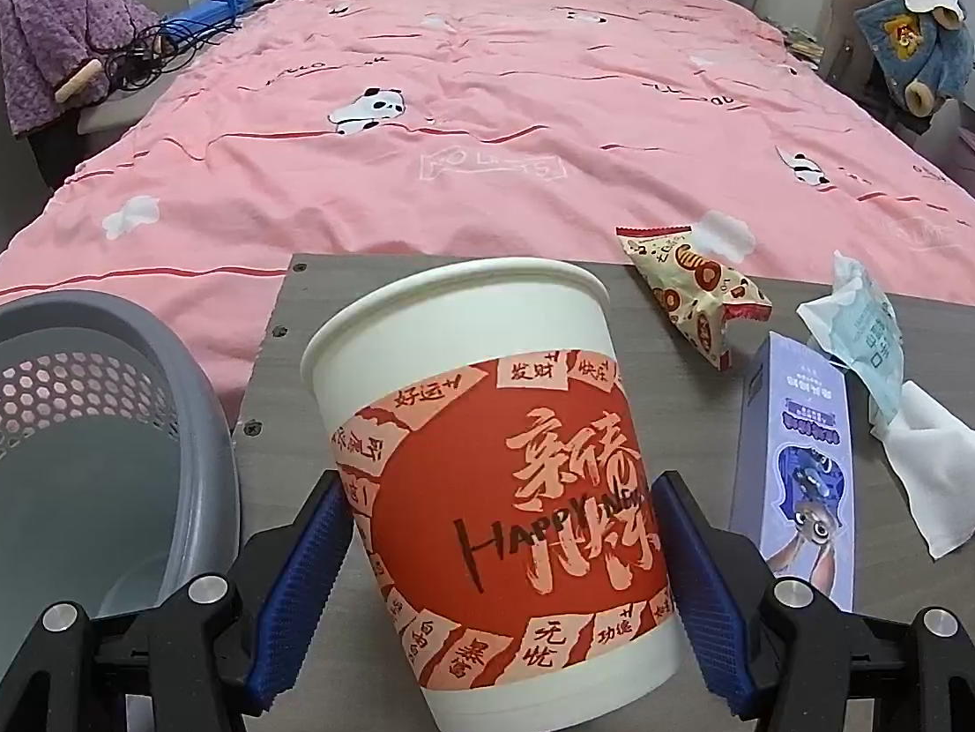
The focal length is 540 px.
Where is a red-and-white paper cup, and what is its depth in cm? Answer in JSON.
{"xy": [470, 390], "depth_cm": 8.9}
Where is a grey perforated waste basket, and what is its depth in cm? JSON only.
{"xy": [54, 454], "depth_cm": 26.1}
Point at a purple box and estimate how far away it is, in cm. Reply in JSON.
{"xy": [793, 494], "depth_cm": 17.8}
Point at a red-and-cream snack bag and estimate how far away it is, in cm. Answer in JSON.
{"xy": [700, 291], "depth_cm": 25.3}
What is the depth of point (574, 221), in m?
0.47
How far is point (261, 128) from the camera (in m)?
0.56
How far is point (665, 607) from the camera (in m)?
0.09
